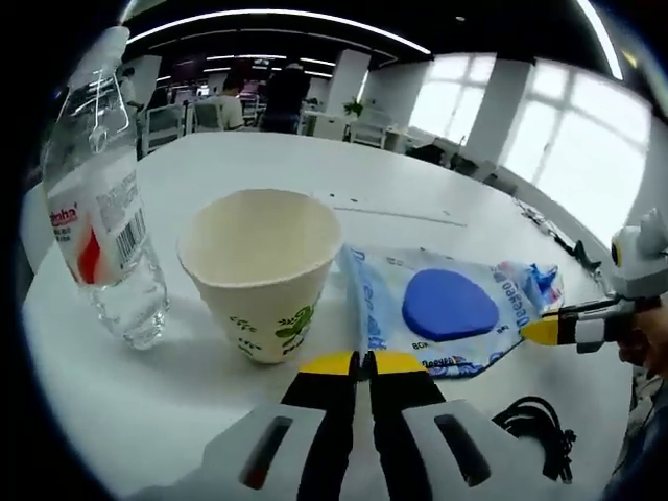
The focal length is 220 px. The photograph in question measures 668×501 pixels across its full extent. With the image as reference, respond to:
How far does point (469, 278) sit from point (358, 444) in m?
0.193

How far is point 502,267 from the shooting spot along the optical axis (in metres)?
0.277

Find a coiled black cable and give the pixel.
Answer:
(538,433)

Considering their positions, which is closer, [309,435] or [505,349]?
[309,435]

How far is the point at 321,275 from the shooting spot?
8.1cm

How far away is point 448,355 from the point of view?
14.0cm

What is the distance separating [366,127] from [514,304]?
3086mm

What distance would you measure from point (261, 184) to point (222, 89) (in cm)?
210.7

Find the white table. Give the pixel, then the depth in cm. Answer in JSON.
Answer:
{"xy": [240, 172], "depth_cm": 32.1}

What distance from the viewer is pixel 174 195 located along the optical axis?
0.222 m

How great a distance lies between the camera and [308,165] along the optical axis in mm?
419

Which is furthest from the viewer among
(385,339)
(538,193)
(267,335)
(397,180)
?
(538,193)

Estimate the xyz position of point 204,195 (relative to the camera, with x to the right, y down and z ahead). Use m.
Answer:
(-0.204, -0.083, 0.239)

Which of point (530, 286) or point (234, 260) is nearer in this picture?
point (234, 260)

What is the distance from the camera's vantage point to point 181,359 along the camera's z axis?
0.304ft

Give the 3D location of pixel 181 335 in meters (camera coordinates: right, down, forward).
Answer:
(-0.114, 0.051, 0.104)

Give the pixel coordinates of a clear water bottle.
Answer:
(99,209)

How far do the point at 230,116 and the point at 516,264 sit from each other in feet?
7.385

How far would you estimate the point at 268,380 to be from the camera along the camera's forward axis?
0.106 metres

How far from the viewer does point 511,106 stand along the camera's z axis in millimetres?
1741

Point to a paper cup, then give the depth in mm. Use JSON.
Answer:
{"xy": [266, 272], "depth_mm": 120}

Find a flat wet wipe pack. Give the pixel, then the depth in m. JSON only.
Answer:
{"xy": [449, 308], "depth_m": 0.172}
